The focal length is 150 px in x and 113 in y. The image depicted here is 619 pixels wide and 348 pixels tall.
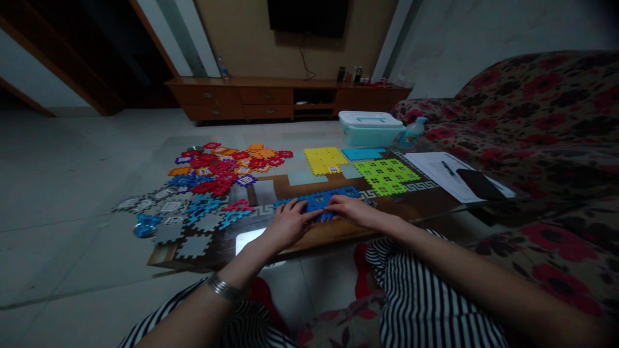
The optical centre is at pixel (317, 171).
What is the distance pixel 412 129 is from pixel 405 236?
0.563 metres

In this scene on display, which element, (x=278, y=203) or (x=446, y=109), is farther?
(x=446, y=109)

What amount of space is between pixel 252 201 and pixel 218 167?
350 millimetres

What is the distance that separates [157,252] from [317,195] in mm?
423

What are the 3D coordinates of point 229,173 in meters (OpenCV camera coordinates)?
(-0.267, 0.009, 0.463)

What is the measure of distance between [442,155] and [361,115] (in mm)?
427

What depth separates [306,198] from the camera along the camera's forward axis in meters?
0.412

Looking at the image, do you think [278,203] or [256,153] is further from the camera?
[256,153]

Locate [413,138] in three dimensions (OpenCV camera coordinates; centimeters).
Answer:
(40.2, -18.1, 64.0)

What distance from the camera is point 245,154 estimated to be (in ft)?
1.822

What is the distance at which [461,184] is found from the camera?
52.6 cm

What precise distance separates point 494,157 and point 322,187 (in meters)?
0.950

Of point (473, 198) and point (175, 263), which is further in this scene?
point (473, 198)

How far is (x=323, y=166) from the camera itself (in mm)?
542

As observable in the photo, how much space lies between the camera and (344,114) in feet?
2.217

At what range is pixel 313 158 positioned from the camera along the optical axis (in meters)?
0.579

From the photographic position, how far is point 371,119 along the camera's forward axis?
66.4 centimetres

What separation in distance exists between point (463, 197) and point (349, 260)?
53.0cm

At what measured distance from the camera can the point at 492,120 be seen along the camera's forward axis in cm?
120.1

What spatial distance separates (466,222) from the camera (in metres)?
0.894

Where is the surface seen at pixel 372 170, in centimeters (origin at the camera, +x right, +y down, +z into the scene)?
(19.8, -0.6, 54.6)

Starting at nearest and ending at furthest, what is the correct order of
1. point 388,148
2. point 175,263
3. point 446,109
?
1. point 175,263
2. point 388,148
3. point 446,109

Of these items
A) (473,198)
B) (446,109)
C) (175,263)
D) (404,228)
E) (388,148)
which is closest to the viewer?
(404,228)
